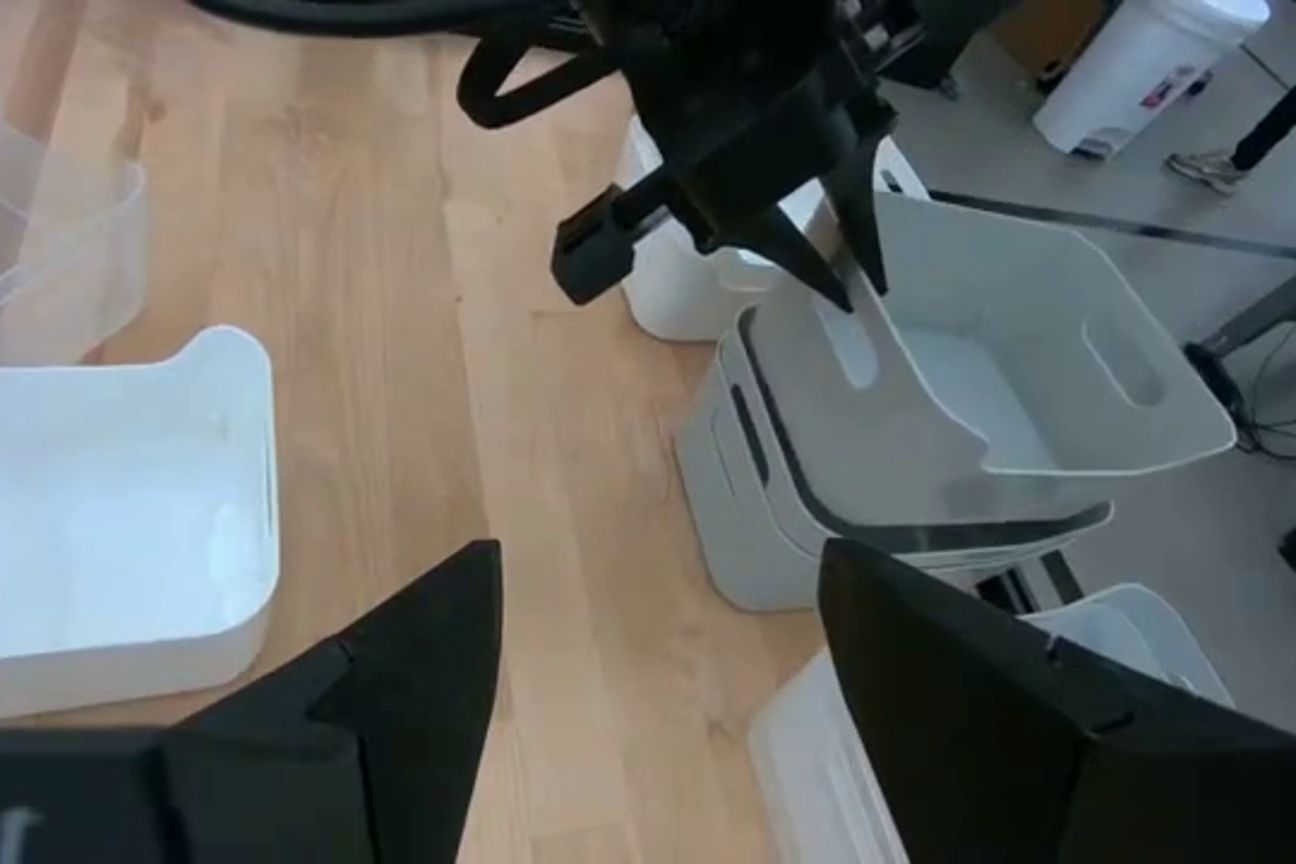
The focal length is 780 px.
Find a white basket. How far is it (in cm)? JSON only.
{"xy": [46, 531], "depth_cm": 33.4}
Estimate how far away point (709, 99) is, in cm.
23.0
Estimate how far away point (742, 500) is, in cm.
37.8
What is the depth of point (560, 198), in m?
0.564
